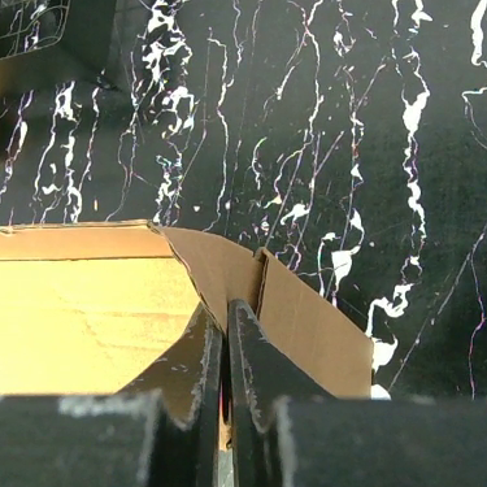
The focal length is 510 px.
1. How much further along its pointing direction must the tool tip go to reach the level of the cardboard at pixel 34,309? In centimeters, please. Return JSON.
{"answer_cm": 2.8}
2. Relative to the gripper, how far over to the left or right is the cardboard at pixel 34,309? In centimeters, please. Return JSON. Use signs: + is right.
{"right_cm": -7.5}
